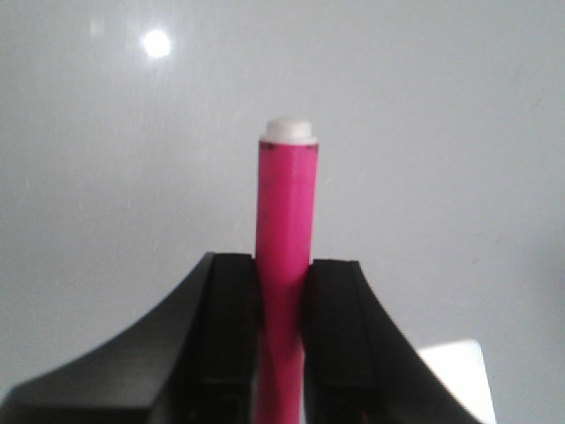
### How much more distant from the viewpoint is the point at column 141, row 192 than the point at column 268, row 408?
9.3 cm

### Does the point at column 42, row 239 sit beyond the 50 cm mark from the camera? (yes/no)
no

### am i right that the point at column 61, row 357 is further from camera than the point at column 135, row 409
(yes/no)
yes

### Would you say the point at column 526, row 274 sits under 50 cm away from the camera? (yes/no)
yes

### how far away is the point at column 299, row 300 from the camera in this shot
10.9 cm

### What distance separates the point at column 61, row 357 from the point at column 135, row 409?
16.4 cm

